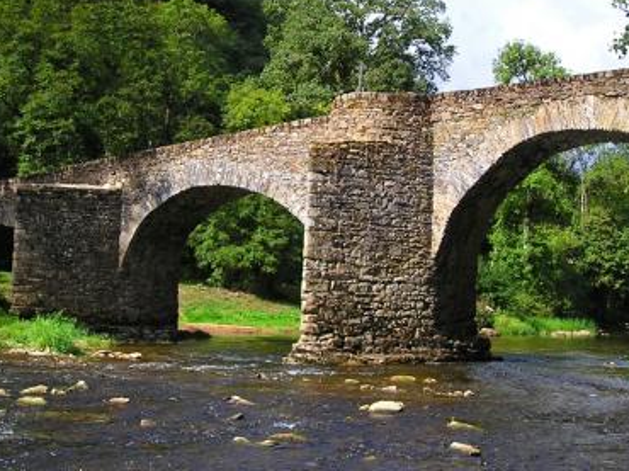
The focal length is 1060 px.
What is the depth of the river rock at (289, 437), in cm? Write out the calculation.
Opposite edges: (269, 436), (306, 438)
True span ≈ 30.2 cm
Span in the image = √((306 - 269)² + (438 - 436)²) = 37 px
Distance from the camera = focal length × true span / span in the image = 1060 × 30.2 / 37 = 865.2 cm
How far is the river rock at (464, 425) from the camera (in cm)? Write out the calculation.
Opposite edges: (447, 422), (481, 429)
True span ≈ 32.1 cm
Span in the image = √((481 - 447)² + (429 - 422)²) = 35 px
Distance from the camera = focal length × true span / span in the image = 1060 × 32.1 / 35 = 972.2 cm
